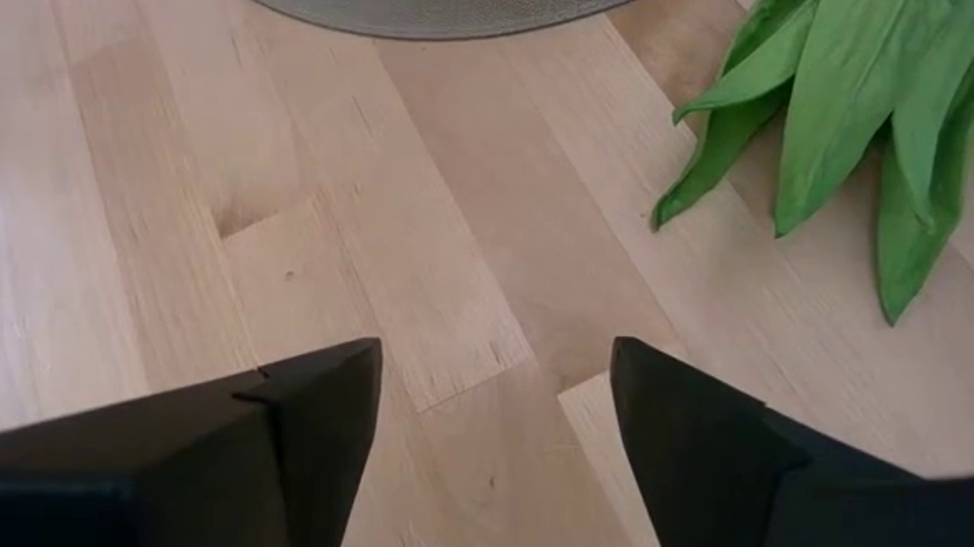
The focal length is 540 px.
left or right from the gripper to the green leaf located at (913, 241): right
the green leaf located at (913, 241) vertical alignment error from the gripper axis, hand camera (centimetres): up: 0.3
remaining stroke from fingertips to the green leaf located at (913, 241) (centimetres): 6.9
